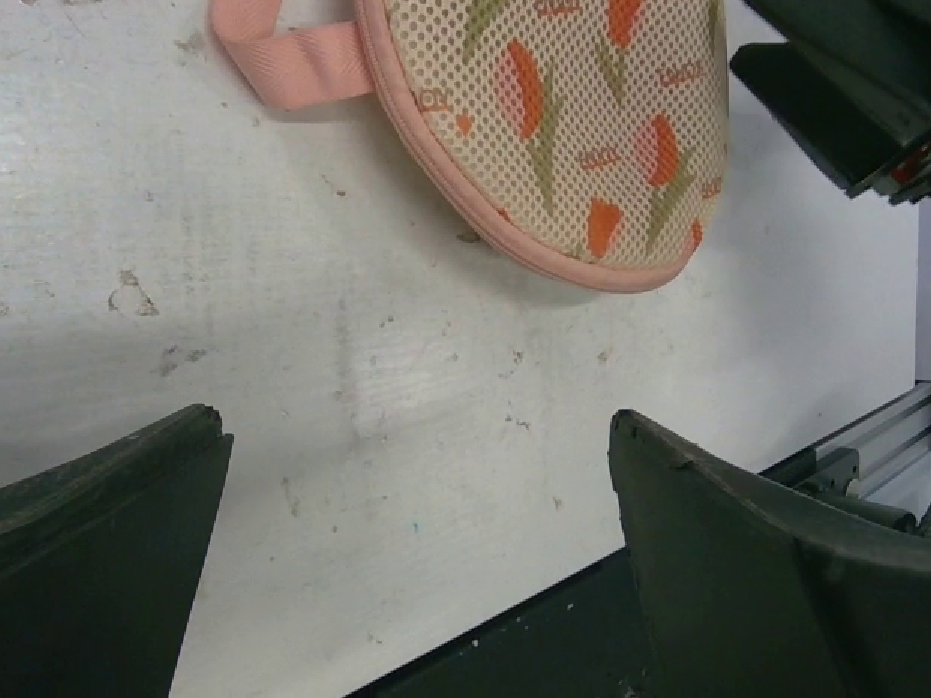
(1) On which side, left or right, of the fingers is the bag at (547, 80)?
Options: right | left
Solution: right
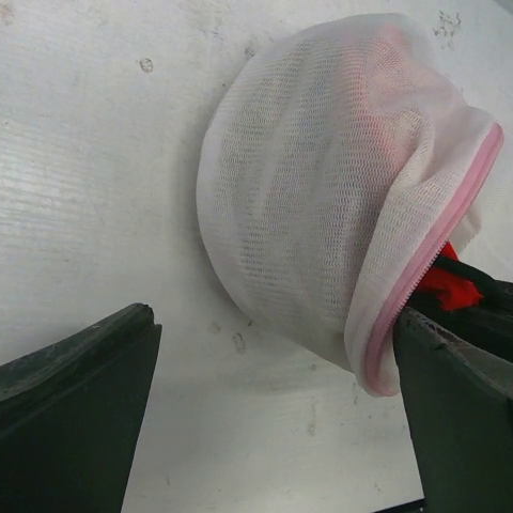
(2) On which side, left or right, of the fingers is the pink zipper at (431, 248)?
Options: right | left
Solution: right
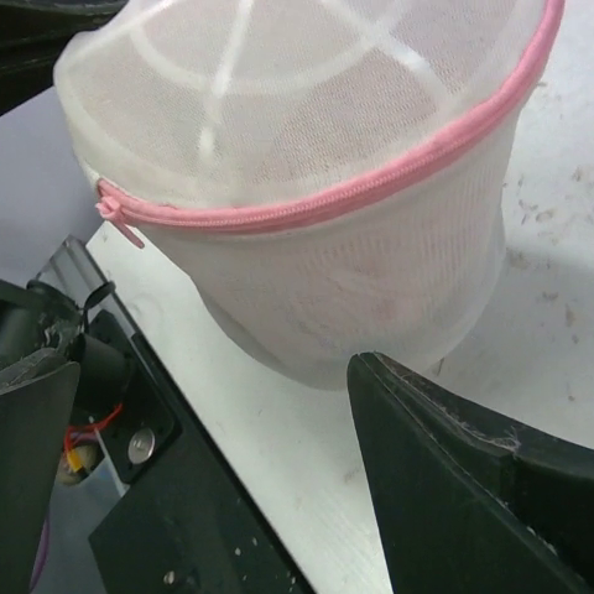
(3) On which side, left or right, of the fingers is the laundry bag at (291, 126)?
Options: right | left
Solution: right
